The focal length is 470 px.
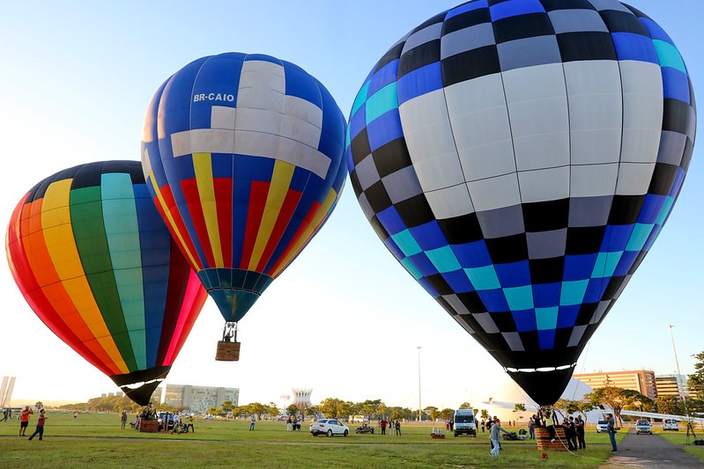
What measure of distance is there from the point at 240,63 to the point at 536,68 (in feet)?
31.0

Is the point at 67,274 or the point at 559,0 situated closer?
the point at 559,0

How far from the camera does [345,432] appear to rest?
23.4 metres

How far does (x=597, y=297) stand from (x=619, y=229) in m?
1.46

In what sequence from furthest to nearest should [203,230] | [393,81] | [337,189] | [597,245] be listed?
[337,189] > [203,230] > [393,81] > [597,245]

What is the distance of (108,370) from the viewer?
659 inches

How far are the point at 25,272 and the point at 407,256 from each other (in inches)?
557

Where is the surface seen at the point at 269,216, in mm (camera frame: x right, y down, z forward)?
(-2515, -535, 14383)

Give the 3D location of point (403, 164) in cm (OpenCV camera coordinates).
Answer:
(117, -159, 1081)

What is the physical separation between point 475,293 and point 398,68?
5.65m

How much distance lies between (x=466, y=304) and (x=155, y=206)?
10.9 meters

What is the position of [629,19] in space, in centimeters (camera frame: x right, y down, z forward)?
(607, -470, 1036)

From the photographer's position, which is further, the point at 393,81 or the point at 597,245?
the point at 393,81

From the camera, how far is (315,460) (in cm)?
1048

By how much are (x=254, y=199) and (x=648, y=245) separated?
33.6ft

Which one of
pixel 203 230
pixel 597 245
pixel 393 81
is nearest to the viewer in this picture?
pixel 597 245

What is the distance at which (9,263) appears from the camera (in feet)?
58.5

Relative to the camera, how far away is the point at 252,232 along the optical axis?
14.1m

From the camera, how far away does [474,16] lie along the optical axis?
10.9m

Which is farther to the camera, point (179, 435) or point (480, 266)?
point (179, 435)

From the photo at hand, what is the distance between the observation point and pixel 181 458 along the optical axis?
34.0 ft

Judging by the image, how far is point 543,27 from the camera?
9.97 metres

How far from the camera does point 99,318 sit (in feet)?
53.2
